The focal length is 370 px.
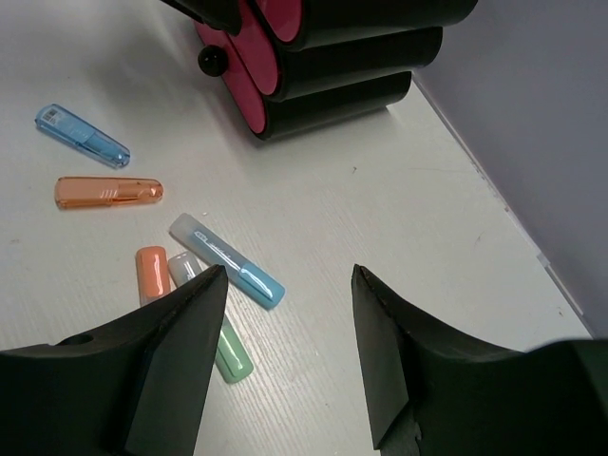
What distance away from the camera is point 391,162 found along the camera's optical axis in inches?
17.78

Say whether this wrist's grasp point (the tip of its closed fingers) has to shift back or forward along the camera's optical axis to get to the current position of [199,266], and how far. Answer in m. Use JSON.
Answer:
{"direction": "forward", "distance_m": 0.177}

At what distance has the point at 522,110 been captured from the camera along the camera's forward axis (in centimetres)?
43.9

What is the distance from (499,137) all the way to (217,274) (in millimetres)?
465

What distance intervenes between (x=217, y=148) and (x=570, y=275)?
0.460 metres

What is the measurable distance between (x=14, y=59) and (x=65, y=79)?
0.046 meters

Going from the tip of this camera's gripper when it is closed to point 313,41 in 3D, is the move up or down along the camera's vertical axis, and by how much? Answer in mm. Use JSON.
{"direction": "up", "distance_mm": 161}

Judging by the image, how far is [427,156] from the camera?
18.64 inches

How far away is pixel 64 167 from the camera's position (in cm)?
33.0

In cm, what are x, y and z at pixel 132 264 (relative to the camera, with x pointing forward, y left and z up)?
(31.8, 14.8, -2.7)

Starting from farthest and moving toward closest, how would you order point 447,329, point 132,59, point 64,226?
1. point 132,59
2. point 64,226
3. point 447,329

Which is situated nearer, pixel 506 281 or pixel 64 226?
pixel 64 226

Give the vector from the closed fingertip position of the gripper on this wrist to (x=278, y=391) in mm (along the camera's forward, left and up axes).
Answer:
(167, 15, -118)

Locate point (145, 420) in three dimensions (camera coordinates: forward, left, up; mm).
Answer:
(75, 32, -38)

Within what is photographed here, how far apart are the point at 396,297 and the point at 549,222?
45.7 centimetres

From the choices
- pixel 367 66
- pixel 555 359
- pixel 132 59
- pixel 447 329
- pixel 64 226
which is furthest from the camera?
pixel 132 59

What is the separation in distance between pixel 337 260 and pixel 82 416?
1.081 feet

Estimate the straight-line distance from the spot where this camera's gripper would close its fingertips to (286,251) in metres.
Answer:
0.217

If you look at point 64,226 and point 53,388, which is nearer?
point 53,388

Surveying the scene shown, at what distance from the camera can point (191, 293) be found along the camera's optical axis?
4.36 inches

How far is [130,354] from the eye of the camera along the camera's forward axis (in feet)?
0.223

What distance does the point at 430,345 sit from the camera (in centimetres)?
7.3

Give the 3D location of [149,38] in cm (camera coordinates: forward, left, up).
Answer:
(41.0, 17.2, 21.7)

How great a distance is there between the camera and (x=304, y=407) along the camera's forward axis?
0.318 metres

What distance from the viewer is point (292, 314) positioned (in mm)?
345

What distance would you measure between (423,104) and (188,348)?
1.627ft

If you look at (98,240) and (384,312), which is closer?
(384,312)
